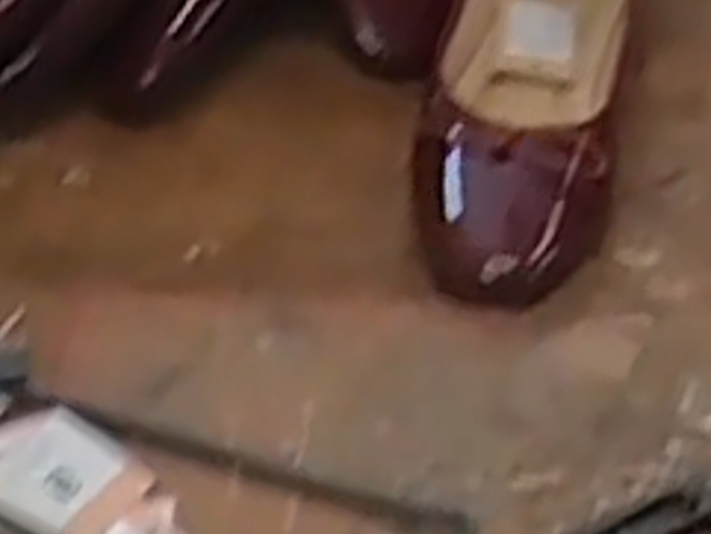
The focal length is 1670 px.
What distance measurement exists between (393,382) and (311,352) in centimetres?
3.2

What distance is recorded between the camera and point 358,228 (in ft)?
2.19

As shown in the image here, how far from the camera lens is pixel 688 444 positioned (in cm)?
57.9

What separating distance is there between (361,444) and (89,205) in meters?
0.17

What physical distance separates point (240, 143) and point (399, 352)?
0.443 feet

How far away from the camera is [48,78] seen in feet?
2.38

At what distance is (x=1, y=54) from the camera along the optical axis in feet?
2.36

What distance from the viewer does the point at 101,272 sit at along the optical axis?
0.65m

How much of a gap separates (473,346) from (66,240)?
0.17 meters

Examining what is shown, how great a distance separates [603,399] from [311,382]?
0.10 metres

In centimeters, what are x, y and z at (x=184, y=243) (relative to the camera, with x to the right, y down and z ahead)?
(-6.8, -0.9, 65.8)

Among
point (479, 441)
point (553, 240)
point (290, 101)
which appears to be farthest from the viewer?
point (290, 101)

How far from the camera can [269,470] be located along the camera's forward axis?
57.3 centimetres

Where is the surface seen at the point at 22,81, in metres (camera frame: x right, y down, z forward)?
(-0.146, -0.082, 0.727)

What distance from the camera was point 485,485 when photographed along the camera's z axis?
0.56 m

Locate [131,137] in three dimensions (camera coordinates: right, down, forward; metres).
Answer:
(-0.094, -0.055, 0.697)

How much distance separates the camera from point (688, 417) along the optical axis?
582 millimetres

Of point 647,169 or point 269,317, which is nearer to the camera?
point 269,317

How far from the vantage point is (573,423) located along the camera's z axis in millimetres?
591

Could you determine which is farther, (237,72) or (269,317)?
(237,72)

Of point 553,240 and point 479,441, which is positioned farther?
point 553,240

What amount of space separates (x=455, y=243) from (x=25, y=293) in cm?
16.6

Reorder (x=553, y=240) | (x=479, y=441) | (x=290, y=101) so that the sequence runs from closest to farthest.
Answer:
(x=479, y=441), (x=553, y=240), (x=290, y=101)
